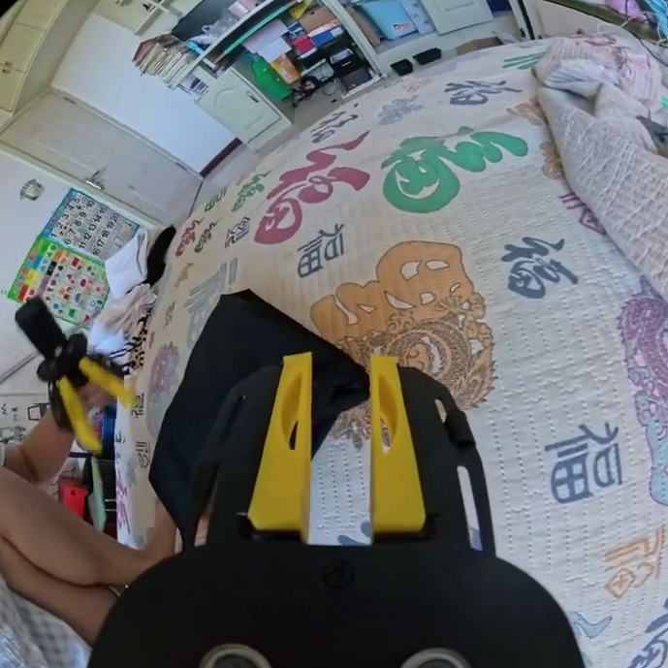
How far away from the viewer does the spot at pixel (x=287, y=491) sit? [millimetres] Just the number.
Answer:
62
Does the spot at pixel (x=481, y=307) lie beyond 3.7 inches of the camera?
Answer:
yes
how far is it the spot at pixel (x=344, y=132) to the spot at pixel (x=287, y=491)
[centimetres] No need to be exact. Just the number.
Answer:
51
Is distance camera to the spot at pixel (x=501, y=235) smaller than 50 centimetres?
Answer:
yes
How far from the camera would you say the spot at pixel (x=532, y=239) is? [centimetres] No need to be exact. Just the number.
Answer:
18
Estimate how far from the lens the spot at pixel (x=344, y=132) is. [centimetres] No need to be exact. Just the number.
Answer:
40
